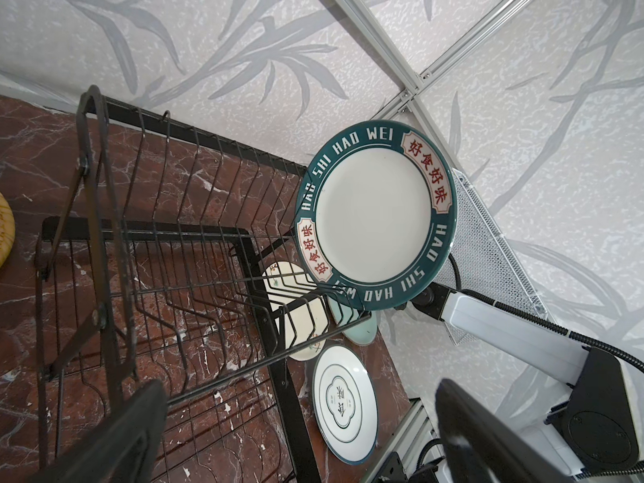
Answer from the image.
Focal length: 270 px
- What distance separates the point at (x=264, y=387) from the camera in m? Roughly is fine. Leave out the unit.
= 0.46
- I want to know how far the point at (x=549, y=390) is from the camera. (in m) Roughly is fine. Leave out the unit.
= 0.65
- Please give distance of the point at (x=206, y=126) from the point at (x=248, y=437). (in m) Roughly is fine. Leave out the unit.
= 0.58
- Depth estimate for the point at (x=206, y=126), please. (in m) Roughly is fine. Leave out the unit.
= 0.60
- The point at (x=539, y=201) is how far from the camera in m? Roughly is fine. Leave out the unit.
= 0.65
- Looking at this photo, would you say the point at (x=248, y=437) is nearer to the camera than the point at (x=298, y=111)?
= Yes
